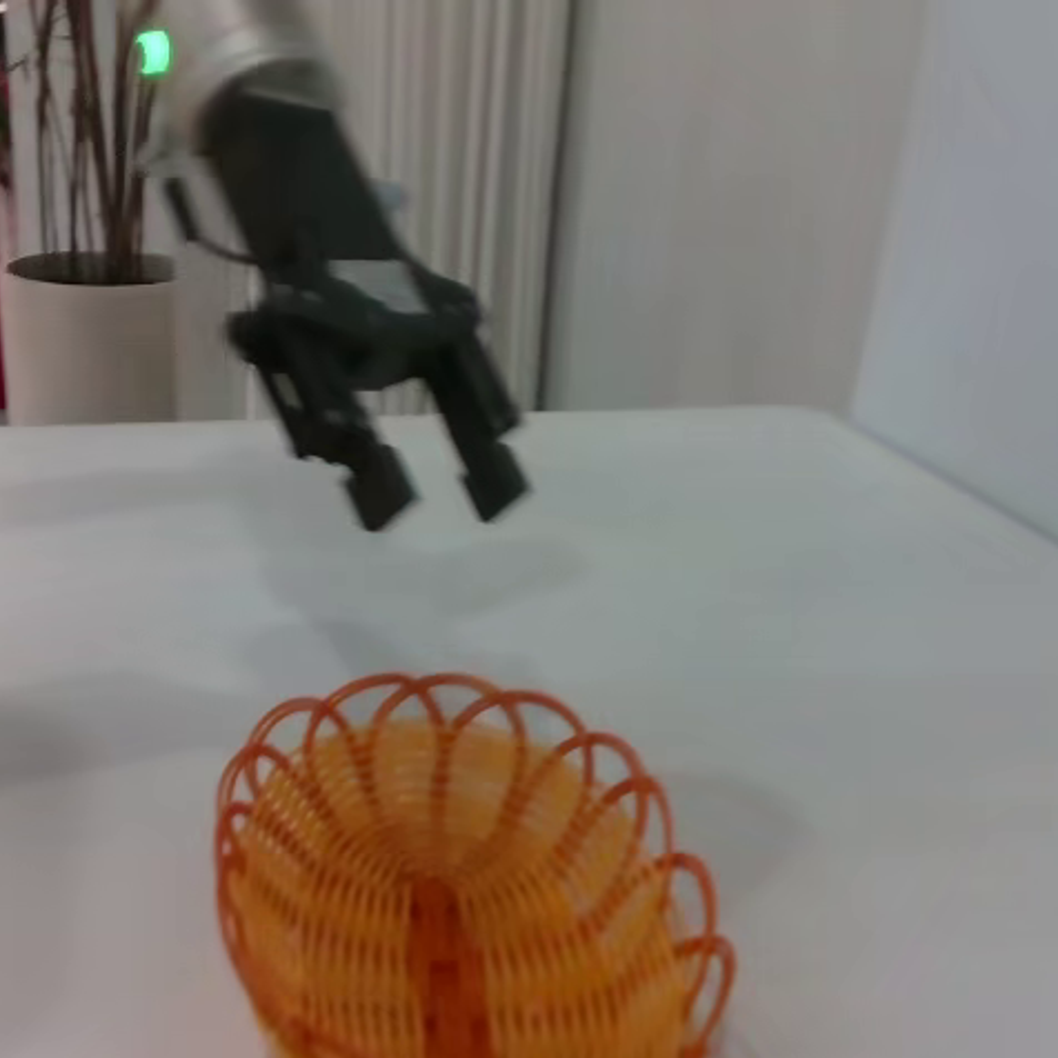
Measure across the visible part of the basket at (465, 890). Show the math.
True size ≈ 12.5 cm
Opposite edges: (216, 870), (705, 870)
Apparent size = 705 − 216 = 489 px
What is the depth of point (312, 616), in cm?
57.6
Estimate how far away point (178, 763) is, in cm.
46.4
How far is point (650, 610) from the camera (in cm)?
59.5
